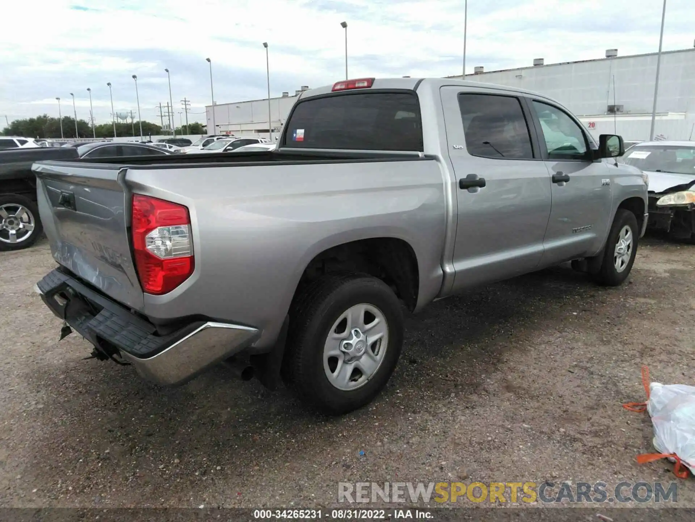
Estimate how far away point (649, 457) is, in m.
2.547
